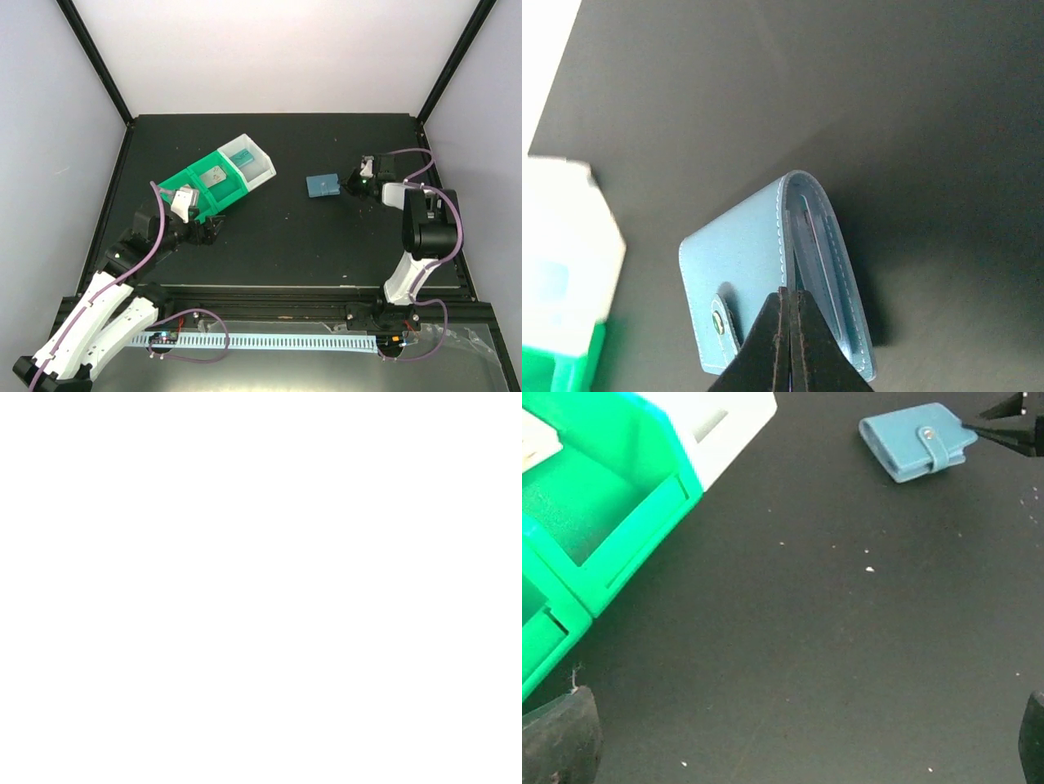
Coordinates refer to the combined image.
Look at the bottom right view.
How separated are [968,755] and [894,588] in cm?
14.0

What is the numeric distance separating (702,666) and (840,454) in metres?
0.25

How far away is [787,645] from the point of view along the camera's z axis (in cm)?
33.6

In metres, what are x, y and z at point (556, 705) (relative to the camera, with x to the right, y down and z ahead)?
(-0.041, 0.021, 0.086)

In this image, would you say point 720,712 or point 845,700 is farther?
point 845,700

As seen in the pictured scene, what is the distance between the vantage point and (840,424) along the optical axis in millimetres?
458

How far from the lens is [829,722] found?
1.055 feet

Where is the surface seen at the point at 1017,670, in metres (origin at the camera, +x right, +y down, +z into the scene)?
(0.205, 0.072, 0.395)

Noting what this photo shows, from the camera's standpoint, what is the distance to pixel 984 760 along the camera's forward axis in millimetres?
347

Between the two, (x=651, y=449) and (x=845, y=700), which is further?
(x=845, y=700)

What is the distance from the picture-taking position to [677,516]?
0.31 metres

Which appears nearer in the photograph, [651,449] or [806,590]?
[651,449]

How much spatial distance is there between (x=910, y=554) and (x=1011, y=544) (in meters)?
0.13

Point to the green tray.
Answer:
(607, 528)

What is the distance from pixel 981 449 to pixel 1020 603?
20.1 centimetres

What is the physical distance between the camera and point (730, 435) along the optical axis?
34.2cm

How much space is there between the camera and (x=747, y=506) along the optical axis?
1.237 feet

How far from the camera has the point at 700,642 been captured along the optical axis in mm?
317
